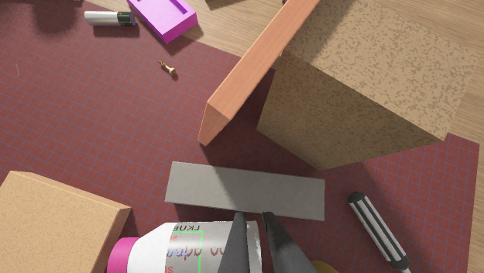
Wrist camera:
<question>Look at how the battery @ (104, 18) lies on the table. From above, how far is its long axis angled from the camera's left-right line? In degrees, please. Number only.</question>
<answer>0</answer>
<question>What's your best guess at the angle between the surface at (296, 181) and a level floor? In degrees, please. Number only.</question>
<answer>0</answer>
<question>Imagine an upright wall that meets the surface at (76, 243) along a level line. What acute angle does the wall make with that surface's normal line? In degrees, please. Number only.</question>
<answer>0</answer>
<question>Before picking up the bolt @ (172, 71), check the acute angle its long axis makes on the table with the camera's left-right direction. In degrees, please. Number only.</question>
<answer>37</answer>
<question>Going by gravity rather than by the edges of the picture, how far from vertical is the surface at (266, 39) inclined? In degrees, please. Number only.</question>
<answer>75</answer>
